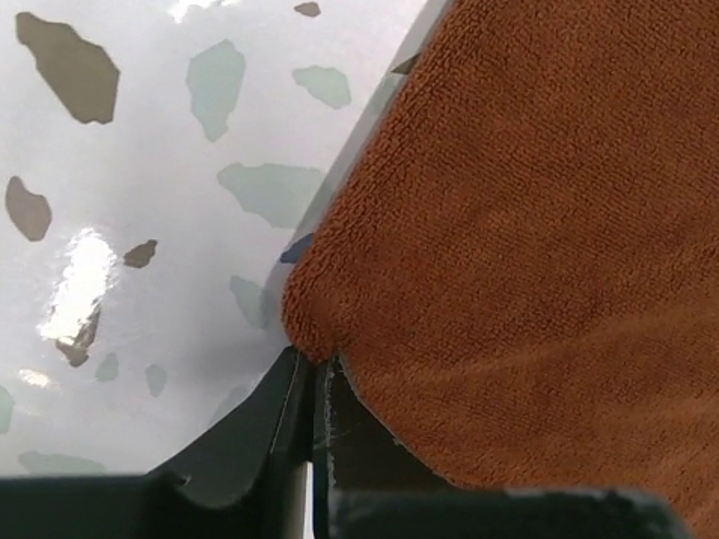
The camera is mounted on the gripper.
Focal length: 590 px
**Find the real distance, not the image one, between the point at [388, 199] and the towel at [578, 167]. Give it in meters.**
Somewhere around 0.048 meters.

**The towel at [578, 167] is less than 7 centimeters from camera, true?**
No.

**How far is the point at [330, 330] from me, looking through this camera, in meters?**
The depth is 0.146 meters.

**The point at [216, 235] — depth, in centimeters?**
13.7 centimeters or so.

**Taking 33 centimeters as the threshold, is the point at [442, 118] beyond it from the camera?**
No.

